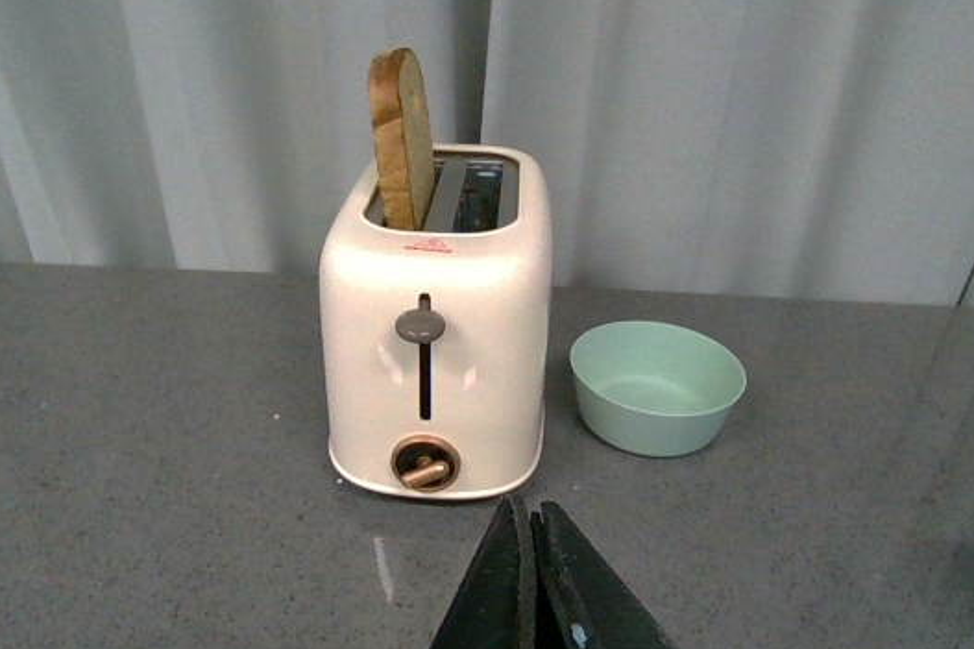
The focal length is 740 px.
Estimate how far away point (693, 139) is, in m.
0.635
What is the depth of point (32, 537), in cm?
42.8
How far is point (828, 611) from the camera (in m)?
0.387
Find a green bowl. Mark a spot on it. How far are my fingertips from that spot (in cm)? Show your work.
Where the fingertips would meet: at (522, 526), depth: about 10.2 cm
Green bowl: at (662, 387), depth: about 56.1 cm
Forward = object depth - fingertip depth = 56.1 - 10.2 = 45.9 cm
Right of the fingertips: about 14.7 cm
Down from the fingertips: about -0.9 cm
Distance = sqrt(forward^2 + right^2 + down^2) = sqrt(45.9^2 + 14.7^2 + (-0.9)^2) = 48.2 cm
